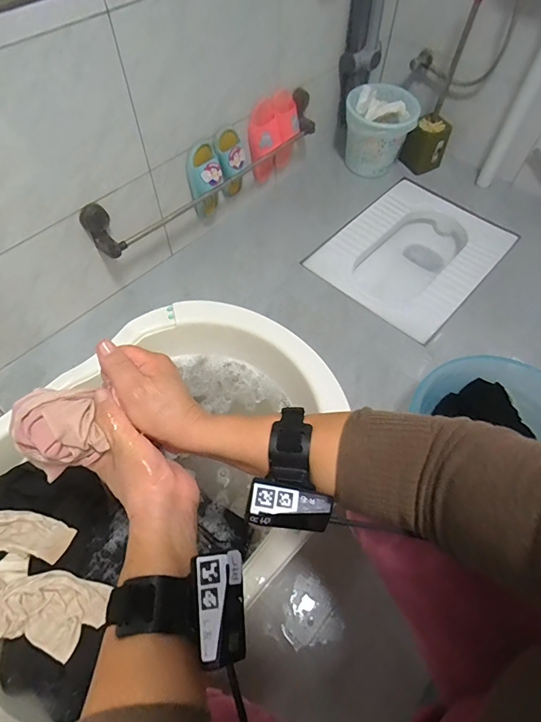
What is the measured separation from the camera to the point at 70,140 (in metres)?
0.794

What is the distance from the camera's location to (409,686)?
27.42 inches

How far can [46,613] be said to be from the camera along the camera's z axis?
603 millimetres

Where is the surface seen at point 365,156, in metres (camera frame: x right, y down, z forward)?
(0.316, -0.682, 1.338)

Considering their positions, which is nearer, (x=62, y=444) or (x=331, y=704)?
(x=62, y=444)

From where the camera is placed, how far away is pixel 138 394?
35.4 cm

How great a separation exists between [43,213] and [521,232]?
1422 mm

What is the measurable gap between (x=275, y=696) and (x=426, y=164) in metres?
1.623

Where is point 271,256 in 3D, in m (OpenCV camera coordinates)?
(0.004, -0.330, 1.274)

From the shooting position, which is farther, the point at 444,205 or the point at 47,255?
the point at 444,205

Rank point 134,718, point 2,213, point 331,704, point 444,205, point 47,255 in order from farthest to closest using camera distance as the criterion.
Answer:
1. point 444,205
2. point 47,255
3. point 2,213
4. point 331,704
5. point 134,718

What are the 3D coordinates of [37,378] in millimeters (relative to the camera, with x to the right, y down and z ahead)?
(-575, 43, 991)

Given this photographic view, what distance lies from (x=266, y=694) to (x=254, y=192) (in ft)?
4.167

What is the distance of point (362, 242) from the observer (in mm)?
1285

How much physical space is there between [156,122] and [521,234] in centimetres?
119.1

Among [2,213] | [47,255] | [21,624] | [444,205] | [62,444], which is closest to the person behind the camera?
[62,444]

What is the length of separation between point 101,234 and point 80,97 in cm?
27.5

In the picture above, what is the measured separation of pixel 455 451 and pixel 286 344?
507 millimetres

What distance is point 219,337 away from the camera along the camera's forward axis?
0.840m

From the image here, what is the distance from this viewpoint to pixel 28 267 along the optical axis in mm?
872

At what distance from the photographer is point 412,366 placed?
1015 millimetres

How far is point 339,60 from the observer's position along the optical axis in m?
1.290

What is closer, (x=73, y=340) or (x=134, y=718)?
(x=134, y=718)
